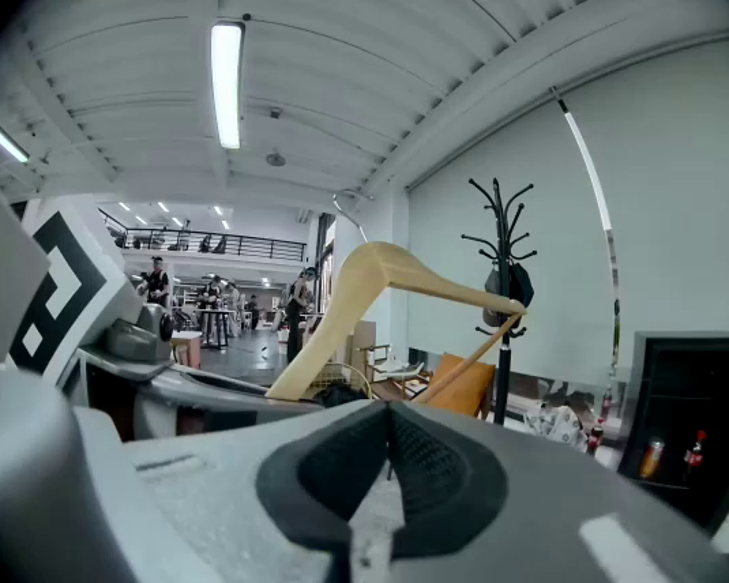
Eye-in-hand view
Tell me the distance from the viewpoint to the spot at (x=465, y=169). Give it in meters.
around 1.51m
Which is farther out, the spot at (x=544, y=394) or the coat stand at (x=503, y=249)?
the spot at (x=544, y=394)
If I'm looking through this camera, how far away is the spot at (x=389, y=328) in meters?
around 2.07m
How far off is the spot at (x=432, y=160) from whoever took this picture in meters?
around 1.83m
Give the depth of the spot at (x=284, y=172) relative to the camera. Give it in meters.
around 2.54m
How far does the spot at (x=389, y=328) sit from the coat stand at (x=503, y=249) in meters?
around 1.47m
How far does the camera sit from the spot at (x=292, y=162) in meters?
around 2.35m
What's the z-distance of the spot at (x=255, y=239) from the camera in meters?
around 6.82m
